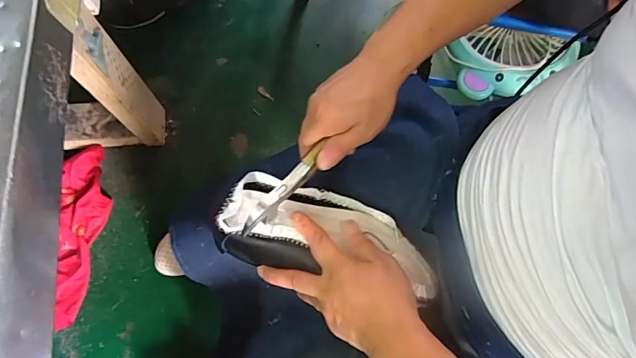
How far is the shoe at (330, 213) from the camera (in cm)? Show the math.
Edge pixels: (215, 216), (436, 279)
Real span across the view ≈ 24.6 cm
Span in the image = √((436 - 215)² + (279 - 216)²) = 230 px
Focal length ≈ 410 px
Distance from the camera = focal length · real span / span in the image = 410 · 24.6 / 230 = 43.9 cm
